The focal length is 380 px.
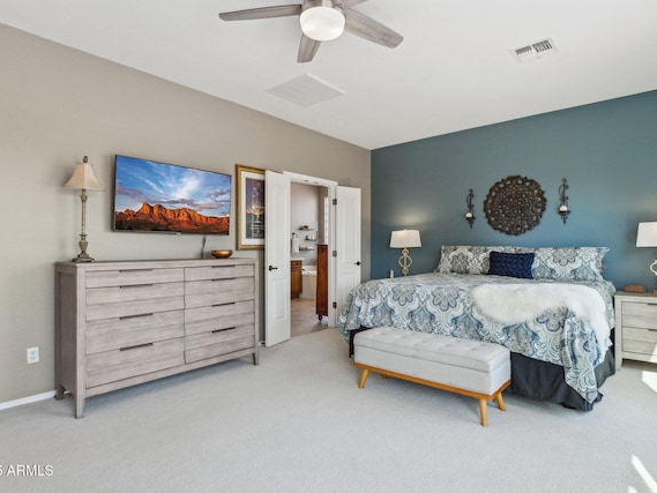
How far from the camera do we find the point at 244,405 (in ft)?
9.25

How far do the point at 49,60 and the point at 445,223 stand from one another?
4.72 metres

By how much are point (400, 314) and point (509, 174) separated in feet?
8.90

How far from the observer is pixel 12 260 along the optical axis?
2856 mm

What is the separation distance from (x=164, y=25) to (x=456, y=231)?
4.19 meters

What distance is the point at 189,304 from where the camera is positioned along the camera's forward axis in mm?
3277

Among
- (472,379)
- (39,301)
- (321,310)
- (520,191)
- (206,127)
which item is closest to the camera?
(472,379)

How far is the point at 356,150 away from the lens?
608 cm

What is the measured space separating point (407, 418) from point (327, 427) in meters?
0.56

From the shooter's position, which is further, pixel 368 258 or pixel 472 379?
pixel 368 258

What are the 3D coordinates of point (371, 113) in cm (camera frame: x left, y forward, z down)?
(-52, 460, -161)

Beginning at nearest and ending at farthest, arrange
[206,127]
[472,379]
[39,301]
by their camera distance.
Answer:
[472,379] → [39,301] → [206,127]

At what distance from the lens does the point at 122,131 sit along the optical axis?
341cm

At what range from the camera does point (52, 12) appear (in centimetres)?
268

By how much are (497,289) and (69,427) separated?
3218 millimetres

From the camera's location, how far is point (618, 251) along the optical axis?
4.05 meters

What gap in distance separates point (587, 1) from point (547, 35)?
0.40 m

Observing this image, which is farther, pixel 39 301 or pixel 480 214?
pixel 480 214

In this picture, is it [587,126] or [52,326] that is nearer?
[52,326]

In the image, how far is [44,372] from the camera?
9.83ft

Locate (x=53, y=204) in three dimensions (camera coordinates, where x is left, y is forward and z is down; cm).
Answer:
(214, 304, -32)

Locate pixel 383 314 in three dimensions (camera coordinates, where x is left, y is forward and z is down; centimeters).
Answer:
(-52, 354, 64)

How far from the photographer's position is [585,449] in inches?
83.6
